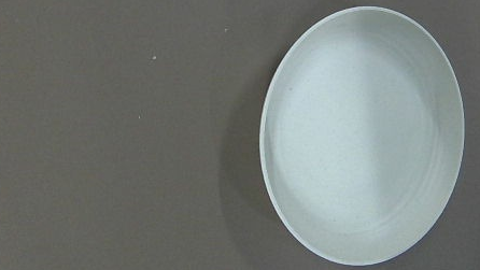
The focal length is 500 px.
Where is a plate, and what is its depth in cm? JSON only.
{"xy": [362, 122], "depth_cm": 38.8}
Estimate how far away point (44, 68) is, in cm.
28.3
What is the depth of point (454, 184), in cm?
41.6
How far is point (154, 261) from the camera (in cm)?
31.7
